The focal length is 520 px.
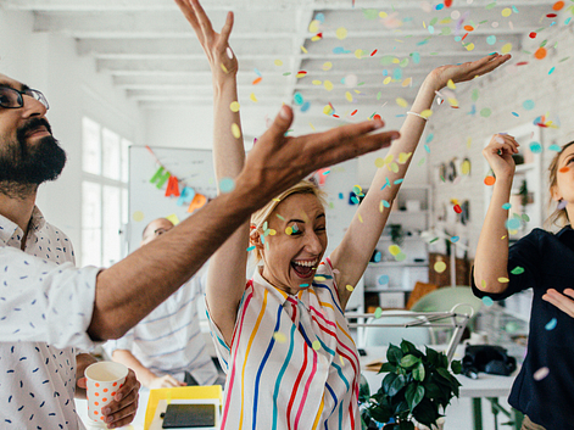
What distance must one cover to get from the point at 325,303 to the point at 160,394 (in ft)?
3.55

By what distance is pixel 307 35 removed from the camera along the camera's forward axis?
4.68 m

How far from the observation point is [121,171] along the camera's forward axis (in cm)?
768

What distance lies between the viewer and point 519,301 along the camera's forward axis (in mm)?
4954

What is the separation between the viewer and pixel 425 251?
776cm

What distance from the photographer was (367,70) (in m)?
5.79

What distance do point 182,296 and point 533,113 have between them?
3.73 m

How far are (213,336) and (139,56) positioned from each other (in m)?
4.95

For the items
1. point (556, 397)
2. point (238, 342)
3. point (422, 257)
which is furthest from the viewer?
point (422, 257)

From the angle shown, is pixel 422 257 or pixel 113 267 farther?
pixel 422 257

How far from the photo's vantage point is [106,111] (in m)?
6.73

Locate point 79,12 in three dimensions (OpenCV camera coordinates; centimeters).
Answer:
(-178, -176, 476)

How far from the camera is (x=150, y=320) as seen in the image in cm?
294

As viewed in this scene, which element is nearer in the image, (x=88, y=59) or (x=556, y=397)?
(x=556, y=397)

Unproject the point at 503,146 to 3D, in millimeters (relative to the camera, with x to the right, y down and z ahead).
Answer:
(569, -179, 1308)

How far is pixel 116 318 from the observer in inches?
29.4

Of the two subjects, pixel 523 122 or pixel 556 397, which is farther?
pixel 523 122

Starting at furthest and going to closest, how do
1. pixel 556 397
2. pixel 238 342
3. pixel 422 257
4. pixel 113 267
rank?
1. pixel 422 257
2. pixel 556 397
3. pixel 238 342
4. pixel 113 267

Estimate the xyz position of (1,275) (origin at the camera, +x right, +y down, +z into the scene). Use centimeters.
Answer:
(-42, 9, 82)

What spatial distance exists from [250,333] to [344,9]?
375 cm

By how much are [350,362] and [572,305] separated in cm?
50

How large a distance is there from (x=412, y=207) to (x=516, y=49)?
3.26m

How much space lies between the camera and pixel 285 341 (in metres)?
1.10
